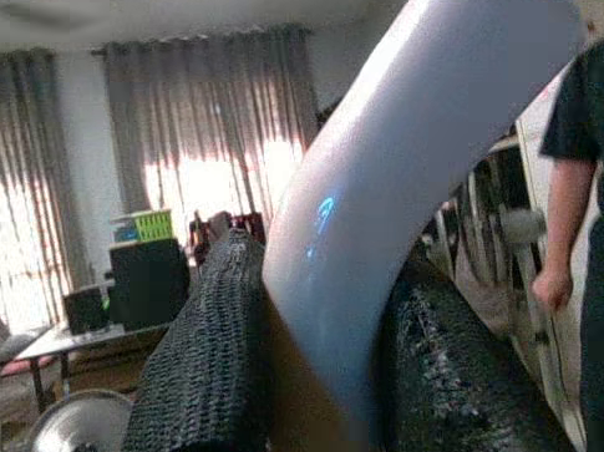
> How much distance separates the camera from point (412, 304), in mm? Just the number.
72
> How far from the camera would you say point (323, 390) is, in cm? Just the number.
7.5
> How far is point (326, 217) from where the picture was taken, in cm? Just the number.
7.4
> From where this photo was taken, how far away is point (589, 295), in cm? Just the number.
110.0
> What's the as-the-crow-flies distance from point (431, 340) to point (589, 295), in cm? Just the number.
119.5
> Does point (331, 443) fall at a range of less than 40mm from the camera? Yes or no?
No
